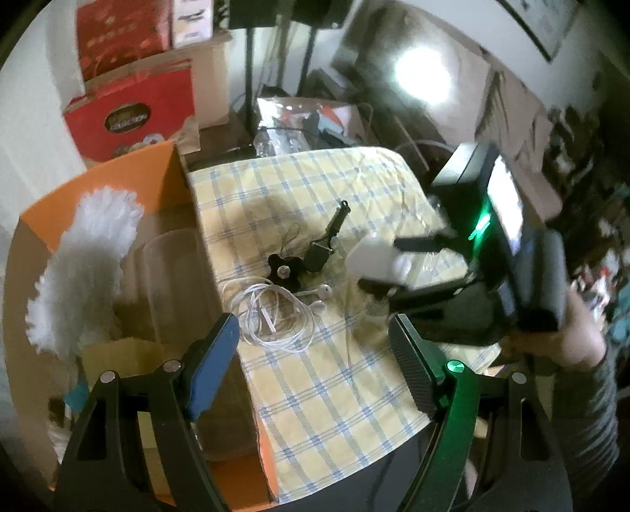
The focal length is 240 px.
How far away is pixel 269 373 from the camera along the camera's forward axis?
21.8cm

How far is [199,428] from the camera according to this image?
0.568ft

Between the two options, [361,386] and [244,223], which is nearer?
[361,386]

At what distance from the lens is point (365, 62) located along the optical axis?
0.65 meters

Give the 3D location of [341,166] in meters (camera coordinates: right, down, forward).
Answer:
(0.043, -0.144, 0.364)

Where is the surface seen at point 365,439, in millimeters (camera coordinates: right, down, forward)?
(55, 199, 202)

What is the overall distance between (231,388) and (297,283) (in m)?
0.13

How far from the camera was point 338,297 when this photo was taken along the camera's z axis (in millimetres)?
270

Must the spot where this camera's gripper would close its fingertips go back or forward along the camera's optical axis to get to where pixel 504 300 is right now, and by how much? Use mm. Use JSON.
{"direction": "back", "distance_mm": 21}

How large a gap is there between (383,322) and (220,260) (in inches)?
7.85

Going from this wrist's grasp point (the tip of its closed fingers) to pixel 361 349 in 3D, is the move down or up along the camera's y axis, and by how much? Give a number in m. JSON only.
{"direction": "down", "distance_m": 0.067}

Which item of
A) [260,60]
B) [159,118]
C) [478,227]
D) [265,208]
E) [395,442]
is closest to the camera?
[478,227]

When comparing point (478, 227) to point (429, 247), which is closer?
point (478, 227)

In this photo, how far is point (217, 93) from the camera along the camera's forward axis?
1.613 feet

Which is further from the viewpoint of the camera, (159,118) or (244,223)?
(159,118)

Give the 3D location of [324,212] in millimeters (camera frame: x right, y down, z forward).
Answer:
(13, -59, 316)

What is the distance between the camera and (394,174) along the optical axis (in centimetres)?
38.7

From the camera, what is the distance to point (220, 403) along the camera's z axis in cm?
19.0

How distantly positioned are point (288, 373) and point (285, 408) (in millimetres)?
37

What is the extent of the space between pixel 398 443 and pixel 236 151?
68.6 centimetres

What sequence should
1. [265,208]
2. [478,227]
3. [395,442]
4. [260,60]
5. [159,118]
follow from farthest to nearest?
[260,60] → [159,118] → [265,208] → [395,442] → [478,227]

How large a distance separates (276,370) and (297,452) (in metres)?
0.10

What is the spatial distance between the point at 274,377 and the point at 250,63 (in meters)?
0.85

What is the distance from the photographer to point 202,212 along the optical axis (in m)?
0.28

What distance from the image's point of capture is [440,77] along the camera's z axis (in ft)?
2.06

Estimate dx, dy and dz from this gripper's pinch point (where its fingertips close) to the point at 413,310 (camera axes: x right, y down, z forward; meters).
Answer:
(0.078, 0.008, 0.044)

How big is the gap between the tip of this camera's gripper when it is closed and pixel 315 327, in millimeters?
125
